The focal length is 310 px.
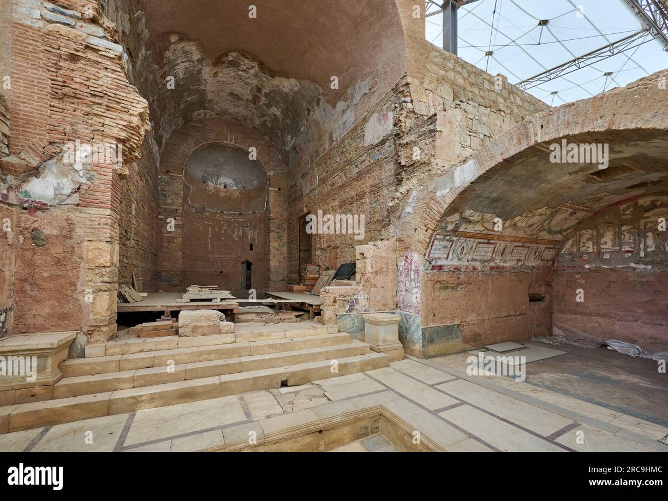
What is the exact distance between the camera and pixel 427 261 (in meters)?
5.86

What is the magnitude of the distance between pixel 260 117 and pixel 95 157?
9.41 metres

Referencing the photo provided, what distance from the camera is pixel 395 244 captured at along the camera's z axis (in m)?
6.44

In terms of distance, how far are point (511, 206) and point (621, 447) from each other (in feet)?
13.0

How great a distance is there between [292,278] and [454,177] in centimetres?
899

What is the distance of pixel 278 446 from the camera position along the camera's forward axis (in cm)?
309

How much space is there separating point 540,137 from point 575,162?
848mm

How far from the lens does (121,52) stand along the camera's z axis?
4.44 meters

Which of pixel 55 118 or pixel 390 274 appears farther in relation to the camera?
pixel 390 274

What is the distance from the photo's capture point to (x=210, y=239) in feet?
42.4

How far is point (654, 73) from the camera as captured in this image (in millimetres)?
3353

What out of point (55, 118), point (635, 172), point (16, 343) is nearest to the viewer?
point (16, 343)

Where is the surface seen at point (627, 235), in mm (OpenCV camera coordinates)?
(6432, -327, 6742)

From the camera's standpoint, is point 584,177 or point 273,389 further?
point 584,177

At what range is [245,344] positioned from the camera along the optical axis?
4.77 m

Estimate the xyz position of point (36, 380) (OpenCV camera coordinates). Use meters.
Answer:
(-3.22, 1.40, 3.36)

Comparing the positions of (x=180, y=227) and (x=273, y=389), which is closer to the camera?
(x=273, y=389)

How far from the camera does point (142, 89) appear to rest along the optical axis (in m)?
7.80

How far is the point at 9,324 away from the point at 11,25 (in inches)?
142

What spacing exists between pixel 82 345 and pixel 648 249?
33.5ft

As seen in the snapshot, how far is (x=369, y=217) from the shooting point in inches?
311

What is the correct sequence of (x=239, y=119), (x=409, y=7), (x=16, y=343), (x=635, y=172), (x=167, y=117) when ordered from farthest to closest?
(x=239, y=119) → (x=167, y=117) → (x=409, y=7) → (x=635, y=172) → (x=16, y=343)

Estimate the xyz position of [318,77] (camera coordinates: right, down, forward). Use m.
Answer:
(-0.48, -5.30, 9.49)
